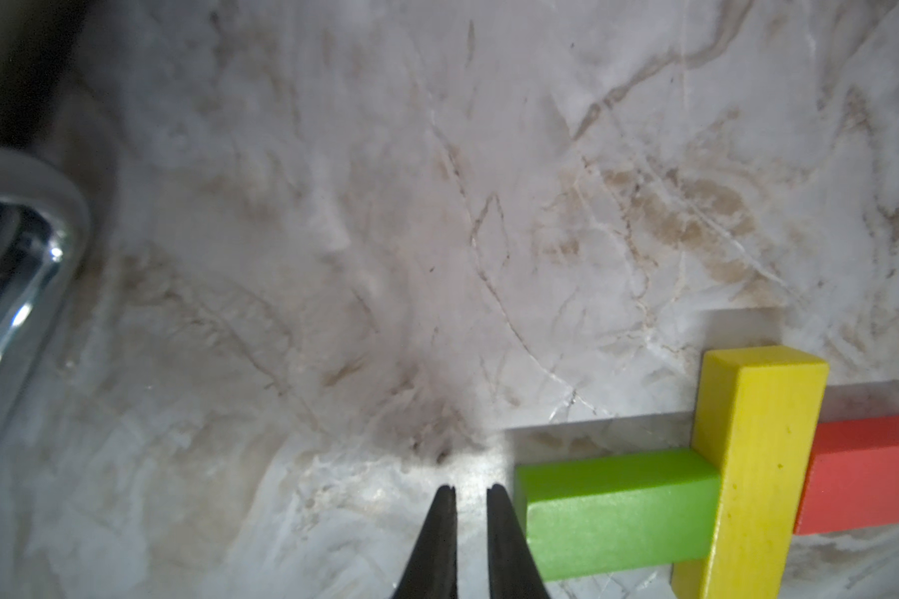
Input: In the gripper's own coordinates, how far up or down is the long yellow block at [760, 385] from its approach axis? I need it in inches.
Output: Up 1.1 inches.
Input: Say how far the tool tip is from the green block at [621, 512]. I need it in inches.
Output: 1.7 inches.
Input: Along the tool's pointing axis, how far past the tip is the long yellow block at [760, 385]? I need it in inches.
Output: 0.5 inches.
